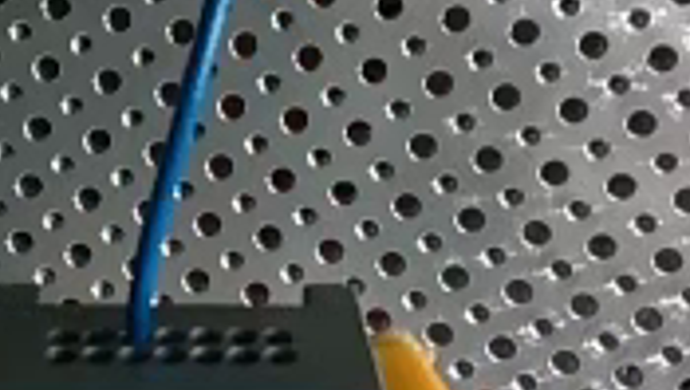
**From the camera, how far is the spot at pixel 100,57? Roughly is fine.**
364 mm

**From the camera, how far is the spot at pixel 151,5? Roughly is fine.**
360 mm

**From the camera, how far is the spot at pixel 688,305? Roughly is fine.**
392 mm

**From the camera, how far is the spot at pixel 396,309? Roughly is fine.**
390 mm

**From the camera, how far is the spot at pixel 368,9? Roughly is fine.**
362 mm

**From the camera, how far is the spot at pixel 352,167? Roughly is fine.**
376 mm

